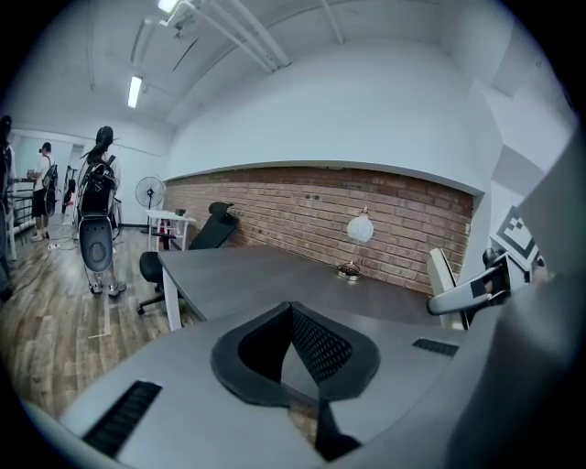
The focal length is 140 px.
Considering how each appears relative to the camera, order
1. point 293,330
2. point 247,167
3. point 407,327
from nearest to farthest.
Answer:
point 293,330 < point 407,327 < point 247,167

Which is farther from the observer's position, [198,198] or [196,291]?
[198,198]

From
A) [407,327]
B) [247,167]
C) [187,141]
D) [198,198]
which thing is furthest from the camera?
[187,141]

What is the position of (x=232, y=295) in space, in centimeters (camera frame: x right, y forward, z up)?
(-17.1, 36.3, -17.3)

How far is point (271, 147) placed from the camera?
39.68 inches

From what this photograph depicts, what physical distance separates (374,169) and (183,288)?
3.492ft

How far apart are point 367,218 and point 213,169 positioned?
1.728m

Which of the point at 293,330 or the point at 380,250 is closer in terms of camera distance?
the point at 293,330

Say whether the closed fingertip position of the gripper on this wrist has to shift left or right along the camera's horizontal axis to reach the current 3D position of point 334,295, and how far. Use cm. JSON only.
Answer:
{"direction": "right", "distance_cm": 15.9}

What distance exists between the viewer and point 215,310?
0.281 meters

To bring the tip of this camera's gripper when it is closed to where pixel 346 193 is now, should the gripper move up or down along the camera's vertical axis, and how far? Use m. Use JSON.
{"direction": "up", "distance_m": 0.331}

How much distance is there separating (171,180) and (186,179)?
1191mm

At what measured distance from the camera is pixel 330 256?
912 mm

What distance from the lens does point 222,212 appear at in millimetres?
1224

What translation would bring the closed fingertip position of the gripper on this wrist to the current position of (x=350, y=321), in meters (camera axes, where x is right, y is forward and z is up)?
(0.159, 0.228, -0.189)

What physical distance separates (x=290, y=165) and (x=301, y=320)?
1.098 m

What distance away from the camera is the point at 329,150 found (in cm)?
78.4

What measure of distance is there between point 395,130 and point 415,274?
2.844 ft

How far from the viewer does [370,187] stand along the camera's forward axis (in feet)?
2.583

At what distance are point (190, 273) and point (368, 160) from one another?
3.284ft

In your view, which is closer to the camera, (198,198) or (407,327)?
(407,327)

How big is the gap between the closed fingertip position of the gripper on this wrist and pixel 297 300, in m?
0.343

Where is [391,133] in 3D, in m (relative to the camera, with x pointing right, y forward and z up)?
(0.587, 0.595, 0.601)

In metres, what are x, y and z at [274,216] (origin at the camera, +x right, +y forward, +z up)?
(-0.142, 1.140, 0.158)

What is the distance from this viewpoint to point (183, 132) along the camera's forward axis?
233.4cm

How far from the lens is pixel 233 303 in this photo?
0.328 metres

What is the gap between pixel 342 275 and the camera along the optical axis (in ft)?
2.293
